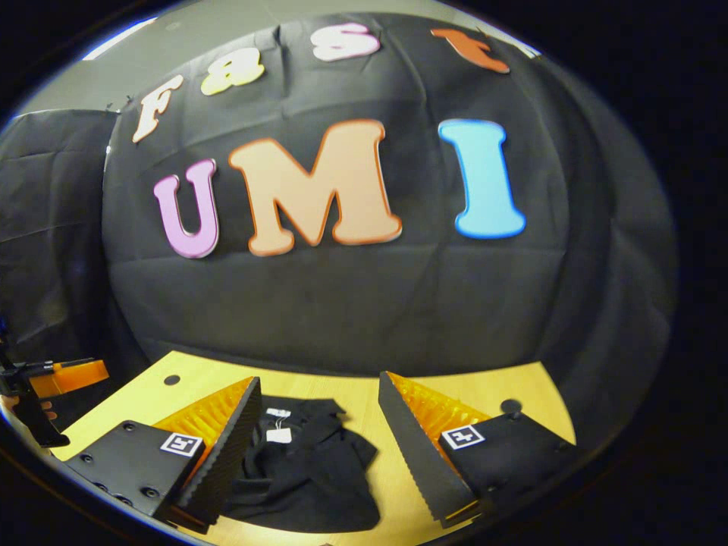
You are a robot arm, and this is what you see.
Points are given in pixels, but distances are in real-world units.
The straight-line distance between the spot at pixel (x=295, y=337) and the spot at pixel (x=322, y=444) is thirty-six centimetres.
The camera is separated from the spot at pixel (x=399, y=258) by fifty-five centimetres.
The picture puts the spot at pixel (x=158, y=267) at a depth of sixty-one centimetres.
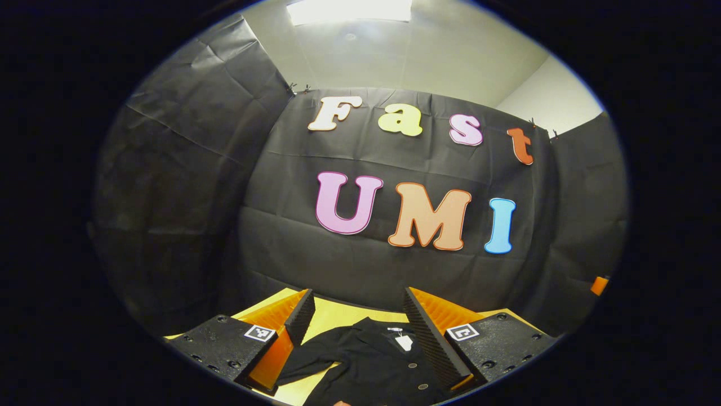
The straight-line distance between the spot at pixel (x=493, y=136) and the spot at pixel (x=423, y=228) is seventy-one centimetres.
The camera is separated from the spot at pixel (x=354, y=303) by sixty-five centimetres.
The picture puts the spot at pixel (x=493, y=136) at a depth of seventy centimetres.
